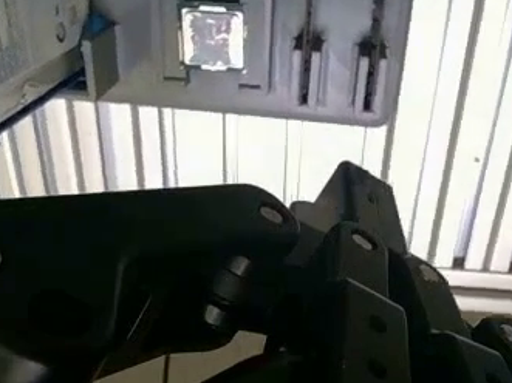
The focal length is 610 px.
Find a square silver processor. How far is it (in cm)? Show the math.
Location: (211, 27)
Endpoints: (211, 5), (211, 70)
Size in pixels = 70 − 5 = 65 px
True size ≈ 3.4 cm
Depth = focal length × true size ÷ size in pixels = 610 × 3.4 ÷ 65 = 31.9 cm
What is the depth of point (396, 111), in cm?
37.0
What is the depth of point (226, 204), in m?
0.107
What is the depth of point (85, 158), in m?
0.390
